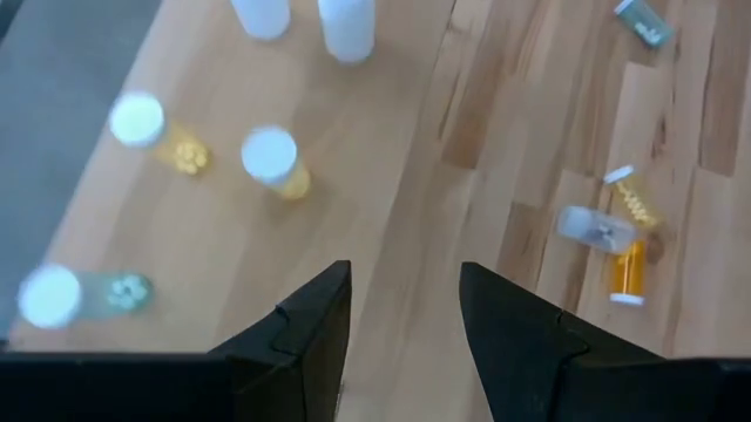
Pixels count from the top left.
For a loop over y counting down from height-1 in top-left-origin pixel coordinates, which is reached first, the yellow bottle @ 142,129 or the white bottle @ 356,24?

the yellow bottle

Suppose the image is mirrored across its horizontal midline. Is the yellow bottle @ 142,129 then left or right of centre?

left

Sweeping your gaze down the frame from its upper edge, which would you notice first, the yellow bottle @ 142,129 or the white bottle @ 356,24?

the white bottle

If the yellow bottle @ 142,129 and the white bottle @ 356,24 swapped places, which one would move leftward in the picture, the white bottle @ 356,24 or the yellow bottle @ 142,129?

the white bottle

